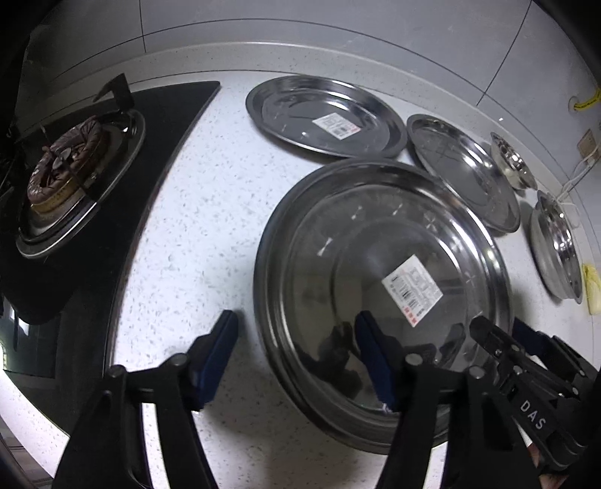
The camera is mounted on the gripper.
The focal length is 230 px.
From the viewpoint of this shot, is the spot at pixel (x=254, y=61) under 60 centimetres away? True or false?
true
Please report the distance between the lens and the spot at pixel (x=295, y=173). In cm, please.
16.7 centimetres
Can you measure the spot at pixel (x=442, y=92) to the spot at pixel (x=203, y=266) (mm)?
422 millimetres
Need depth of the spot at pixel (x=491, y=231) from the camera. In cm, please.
17.9 centimetres
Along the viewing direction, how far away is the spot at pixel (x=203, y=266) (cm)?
12.6 centimetres
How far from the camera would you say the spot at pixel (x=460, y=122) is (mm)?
294 millimetres
